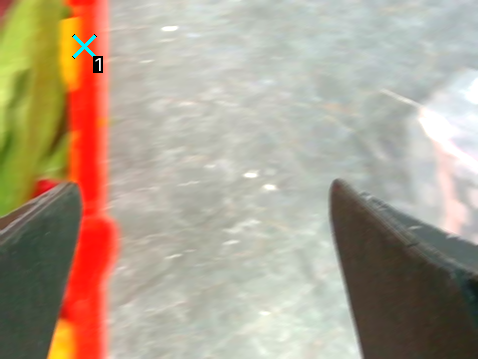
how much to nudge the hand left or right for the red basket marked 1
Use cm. left by 6.6
